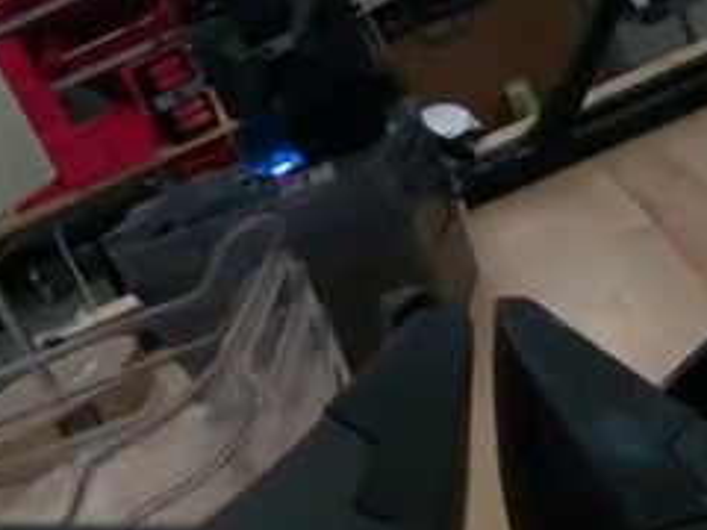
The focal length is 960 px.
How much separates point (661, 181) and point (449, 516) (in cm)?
63.8

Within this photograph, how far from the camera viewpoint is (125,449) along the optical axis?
0.652m

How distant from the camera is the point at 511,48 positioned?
2.459 meters

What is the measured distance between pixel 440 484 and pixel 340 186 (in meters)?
0.483

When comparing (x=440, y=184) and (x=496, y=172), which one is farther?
(x=496, y=172)

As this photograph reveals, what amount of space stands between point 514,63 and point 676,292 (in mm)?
2037

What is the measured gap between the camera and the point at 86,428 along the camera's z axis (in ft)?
2.320

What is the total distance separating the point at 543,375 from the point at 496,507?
1.187 feet

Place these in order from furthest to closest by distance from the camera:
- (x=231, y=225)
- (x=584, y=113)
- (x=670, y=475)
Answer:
(x=584, y=113), (x=231, y=225), (x=670, y=475)

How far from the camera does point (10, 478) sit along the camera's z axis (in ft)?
2.263

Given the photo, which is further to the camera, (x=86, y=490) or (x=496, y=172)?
(x=496, y=172)

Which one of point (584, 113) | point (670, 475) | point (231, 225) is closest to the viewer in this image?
point (670, 475)

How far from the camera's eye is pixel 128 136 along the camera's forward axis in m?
2.539

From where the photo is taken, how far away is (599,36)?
29.16 inches

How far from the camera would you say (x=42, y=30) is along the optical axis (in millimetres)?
3561

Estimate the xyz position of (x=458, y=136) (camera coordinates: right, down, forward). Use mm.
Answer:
(101, -124, 907)

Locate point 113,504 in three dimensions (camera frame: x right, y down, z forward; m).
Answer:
(-0.140, 0.140, 0.584)

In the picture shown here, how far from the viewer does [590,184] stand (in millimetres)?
718

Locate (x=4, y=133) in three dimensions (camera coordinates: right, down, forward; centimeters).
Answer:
(-24.9, -9.5, 69.2)

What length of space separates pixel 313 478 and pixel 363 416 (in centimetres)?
1.0

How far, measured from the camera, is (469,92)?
98.67 inches

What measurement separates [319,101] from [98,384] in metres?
0.289
